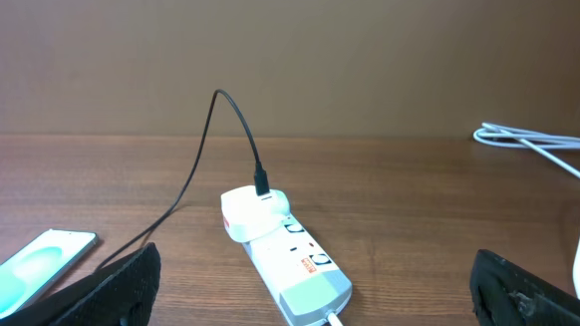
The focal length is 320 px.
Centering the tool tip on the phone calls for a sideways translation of 28 cm to the left.
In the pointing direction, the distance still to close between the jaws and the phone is 18 cm.
